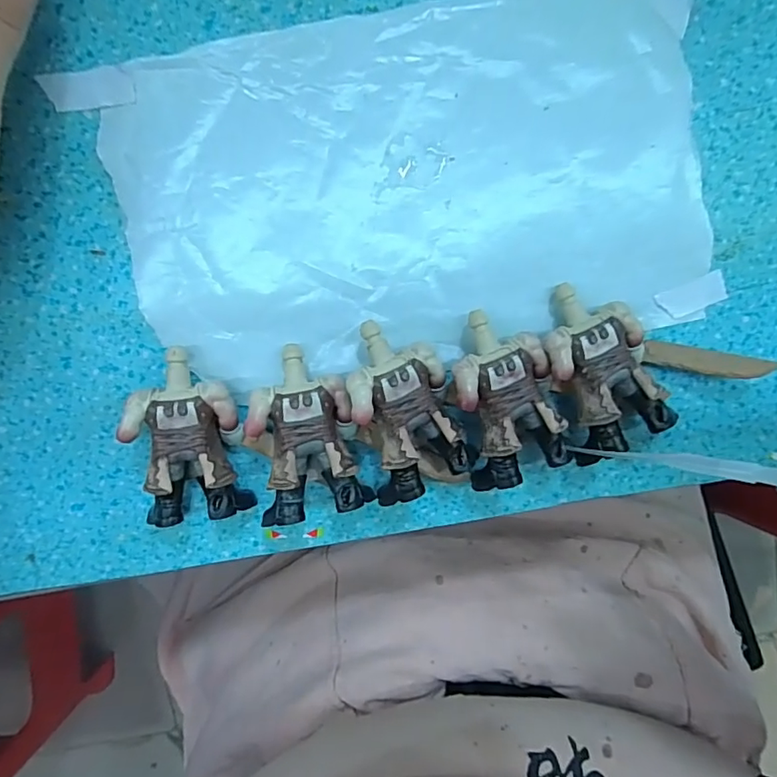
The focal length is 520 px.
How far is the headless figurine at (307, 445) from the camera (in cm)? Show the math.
Edges: (300, 348), (337, 510)
True size ~ 5.7 cm
Apparent size = sqrt((337 - 300)**2 + (510 - 348)**2) = 166 px
Depth = focal length * true size / apparent size = 520 * 5.7 / 166 = 17.9 cm
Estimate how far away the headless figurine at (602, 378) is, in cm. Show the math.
Edges: (558, 285), (628, 451)
True size ~ 6.3 cm
Apparent size = sqrt((628 - 558)**2 + (451 - 285)**2) = 180 px
Depth = focal length * true size / apparent size = 520 * 6.3 / 180 = 18.2 cm
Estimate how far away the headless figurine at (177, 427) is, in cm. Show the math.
Edges: (169, 348), (231, 517)
True size ~ 6.2 cm
Apparent size = sqrt((231 - 169)**2 + (517 - 348)**2) = 180 px
Depth = focal length * true size / apparent size = 520 * 6.2 / 180 = 17.9 cm
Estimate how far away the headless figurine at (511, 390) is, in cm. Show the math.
Edges: (478, 309), (510, 488)
True size ~ 6.4 cm
Apparent size = sqrt((510 - 478)**2 + (488 - 309)**2) = 182 px
Depth = focal length * true size / apparent size = 520 * 6.4 / 182 = 18.3 cm
